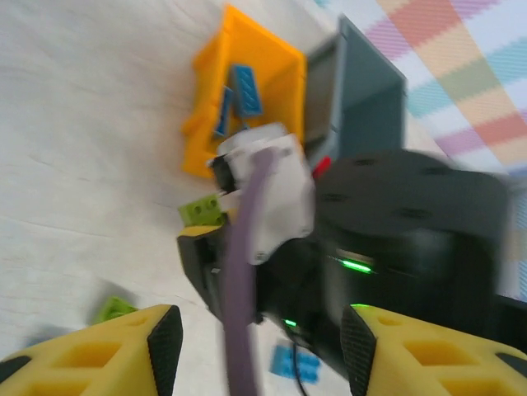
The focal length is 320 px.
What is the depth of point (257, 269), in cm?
20.2
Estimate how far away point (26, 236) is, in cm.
26.6
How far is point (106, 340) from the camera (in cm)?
6.8
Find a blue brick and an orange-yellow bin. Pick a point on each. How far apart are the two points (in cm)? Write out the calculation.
Blue brick: pixel (248, 103), depth ~ 41.2 cm
Orange-yellow bin: pixel (242, 41), depth ~ 37.6 cm
Gap across the image ~ 6.2 cm
Depth gap = 41.2 - 37.6 = 3.6 cm
Distance = sqrt(gap across the image**2 + depth gap**2) = sqrt(6.2**2 + 3.6**2) = 7.2 cm
